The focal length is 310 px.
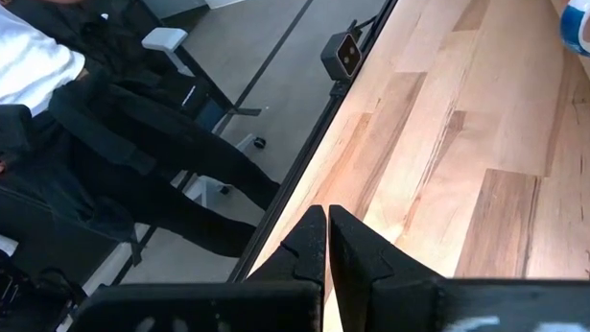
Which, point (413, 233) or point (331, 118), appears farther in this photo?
point (331, 118)

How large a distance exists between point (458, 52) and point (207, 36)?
3232 millimetres

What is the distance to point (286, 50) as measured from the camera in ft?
7.41

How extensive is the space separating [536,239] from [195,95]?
1.25 meters

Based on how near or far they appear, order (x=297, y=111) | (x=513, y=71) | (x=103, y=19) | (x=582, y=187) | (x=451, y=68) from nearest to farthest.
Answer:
(x=582, y=187)
(x=513, y=71)
(x=451, y=68)
(x=103, y=19)
(x=297, y=111)

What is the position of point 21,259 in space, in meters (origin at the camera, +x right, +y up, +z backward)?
(-1.359, -0.465, -1.551)

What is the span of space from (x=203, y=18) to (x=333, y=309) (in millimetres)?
3900

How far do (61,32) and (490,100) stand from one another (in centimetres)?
140.0

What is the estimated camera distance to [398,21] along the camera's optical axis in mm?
449

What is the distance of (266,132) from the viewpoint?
6.011 ft

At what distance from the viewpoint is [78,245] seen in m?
1.69

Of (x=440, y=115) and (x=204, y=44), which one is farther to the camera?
(x=204, y=44)

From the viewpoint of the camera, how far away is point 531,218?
0.769 ft

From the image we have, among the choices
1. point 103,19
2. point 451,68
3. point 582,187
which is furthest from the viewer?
point 103,19

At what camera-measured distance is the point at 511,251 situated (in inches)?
9.01

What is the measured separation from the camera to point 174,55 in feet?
4.17

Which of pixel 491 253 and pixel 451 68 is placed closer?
pixel 491 253

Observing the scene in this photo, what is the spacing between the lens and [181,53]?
134.2 centimetres

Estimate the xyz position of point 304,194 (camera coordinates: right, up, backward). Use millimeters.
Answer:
(11, -32, -355)

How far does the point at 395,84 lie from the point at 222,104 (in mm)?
1176

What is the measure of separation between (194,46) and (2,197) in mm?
2286

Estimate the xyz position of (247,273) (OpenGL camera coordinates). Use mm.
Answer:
(-50, -115, -332)

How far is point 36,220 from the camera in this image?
1.52 m
